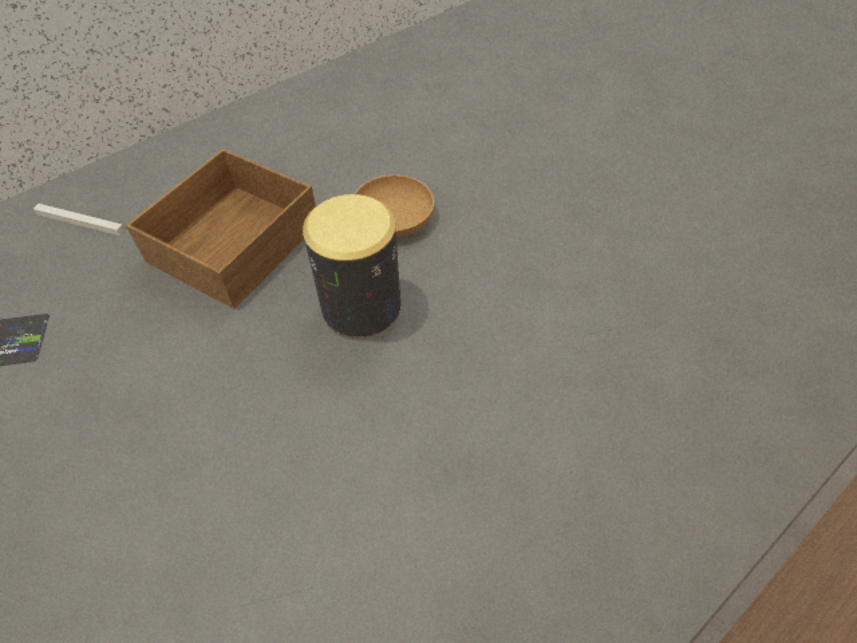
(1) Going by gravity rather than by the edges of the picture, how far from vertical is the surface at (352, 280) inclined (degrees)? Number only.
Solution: 0
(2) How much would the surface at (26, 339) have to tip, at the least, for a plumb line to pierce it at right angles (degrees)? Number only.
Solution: 0
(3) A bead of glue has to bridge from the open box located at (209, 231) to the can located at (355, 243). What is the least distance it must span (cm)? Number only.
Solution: 6.5
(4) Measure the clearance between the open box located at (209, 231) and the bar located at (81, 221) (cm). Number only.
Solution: 5.1
